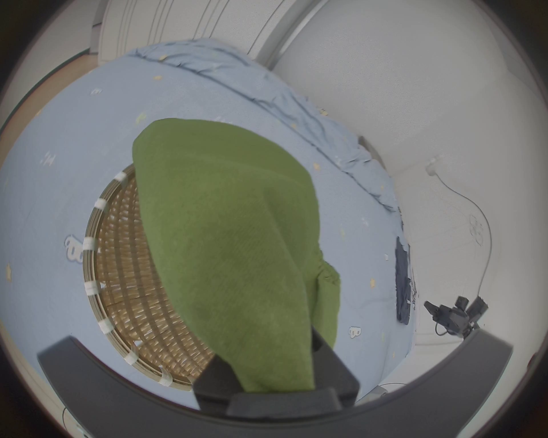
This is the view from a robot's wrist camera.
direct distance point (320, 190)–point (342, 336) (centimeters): 41.6
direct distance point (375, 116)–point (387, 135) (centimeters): 27.3
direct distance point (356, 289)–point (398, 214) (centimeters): 98.9
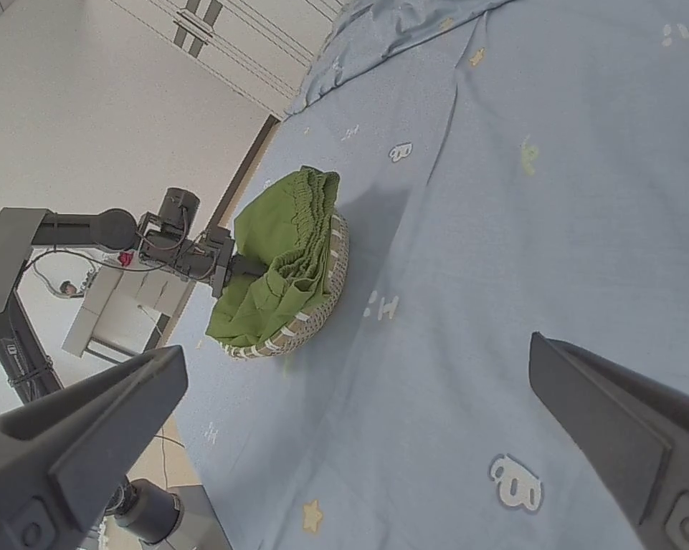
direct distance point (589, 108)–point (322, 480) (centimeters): 46.7
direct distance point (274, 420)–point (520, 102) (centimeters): 51.3
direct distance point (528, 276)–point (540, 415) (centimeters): 11.2
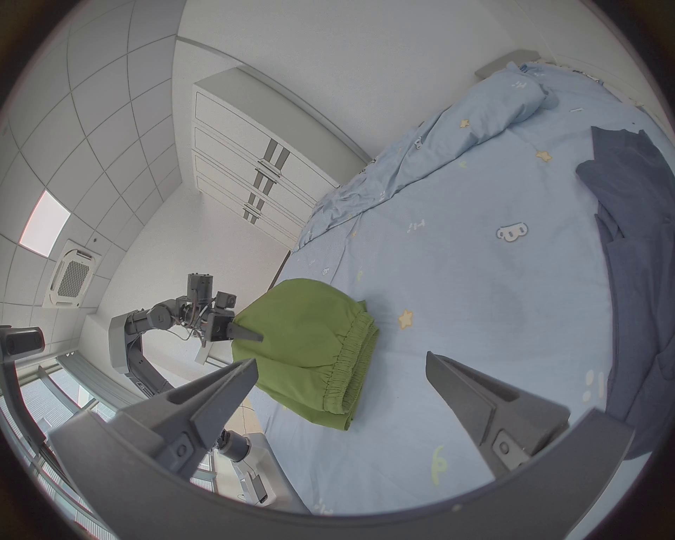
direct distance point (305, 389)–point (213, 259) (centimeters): 366.2
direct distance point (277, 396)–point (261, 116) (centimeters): 167.5
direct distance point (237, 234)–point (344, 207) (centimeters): 320.2
